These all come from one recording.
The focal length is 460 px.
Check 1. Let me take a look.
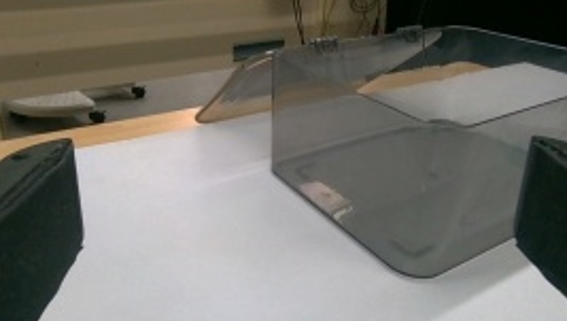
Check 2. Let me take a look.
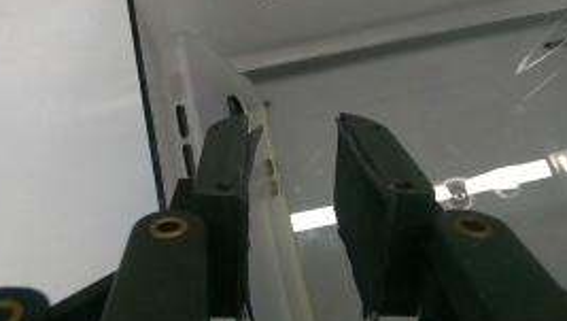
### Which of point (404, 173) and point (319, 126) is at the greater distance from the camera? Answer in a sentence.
Of the pair point (404, 173) and point (319, 126), the one farther out is point (319, 126).

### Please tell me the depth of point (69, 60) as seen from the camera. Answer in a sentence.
Looking through the camera, point (69, 60) is about 220 millimeters away.

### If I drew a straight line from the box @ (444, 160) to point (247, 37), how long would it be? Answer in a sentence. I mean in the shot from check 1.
The actual distance between the box @ (444, 160) and point (247, 37) is close to 1409 millimeters.

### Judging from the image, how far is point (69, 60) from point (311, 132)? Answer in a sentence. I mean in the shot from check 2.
As the crow flies, point (69, 60) to point (311, 132) is 126 millimeters.

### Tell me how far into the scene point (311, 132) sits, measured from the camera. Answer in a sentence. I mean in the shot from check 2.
Point (311, 132) appears at a camera distance of 217 millimeters.

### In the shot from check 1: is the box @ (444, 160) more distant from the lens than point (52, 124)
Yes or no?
No

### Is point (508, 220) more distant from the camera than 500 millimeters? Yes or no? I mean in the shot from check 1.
No

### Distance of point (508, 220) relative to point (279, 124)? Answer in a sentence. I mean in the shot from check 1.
The segment joining point (279, 124) and point (508, 220) has a length of 162 millimeters.

